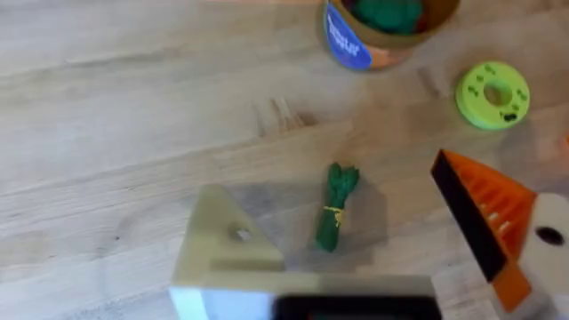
Q: What's the as-the-crow-flies distance from point 432,264 to point 405,105?
[A] 4.5 cm
[B] 9.6 cm
[C] 20.4 cm
[D] 2.1 cm
A: C
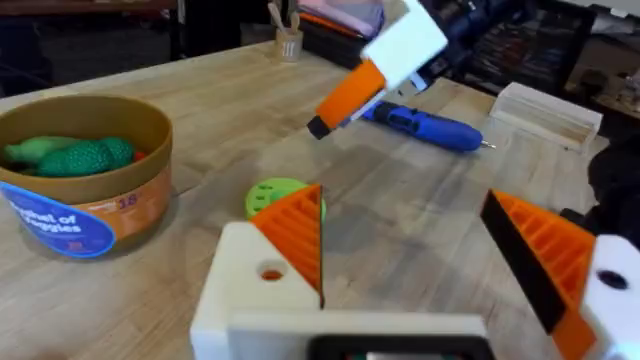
Q: What's the as-the-crow-flies distance from point 264,128 to point 611,49?
[A] 316.9 cm
[B] 165.5 cm
A: B
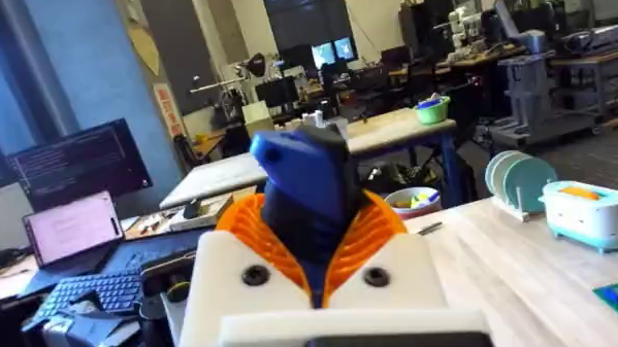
Q: What's the as-the-crow-flies distance from point 499,284 to point 277,11?
[A] 1080.7 cm
[B] 551.3 cm
A: B
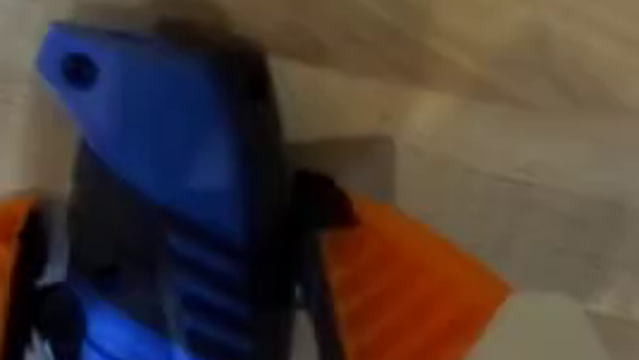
Q: What's the as-the-crow-flies distance from point 220,5 to point 616,206?
[A] 11.5 cm
[B] 7.1 cm
A: A
